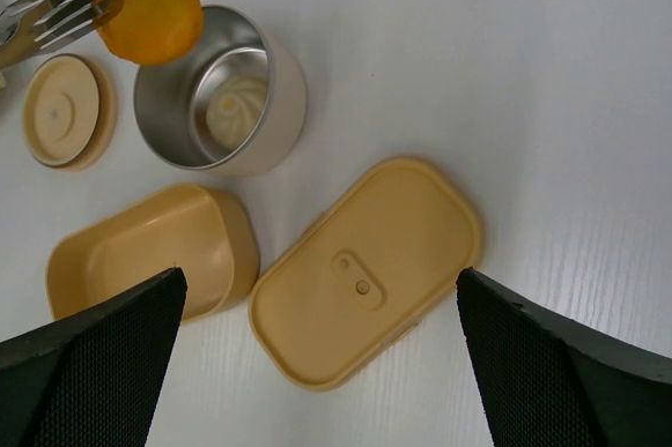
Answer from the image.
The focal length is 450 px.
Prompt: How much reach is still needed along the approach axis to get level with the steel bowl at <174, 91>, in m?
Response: Around 0.224 m forward.

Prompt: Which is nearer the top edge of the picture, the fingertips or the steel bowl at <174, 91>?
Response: The steel bowl at <174, 91> is closer to the top edge than the fingertips.

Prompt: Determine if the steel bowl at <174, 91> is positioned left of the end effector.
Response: Yes.

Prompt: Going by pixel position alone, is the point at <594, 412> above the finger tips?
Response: No.

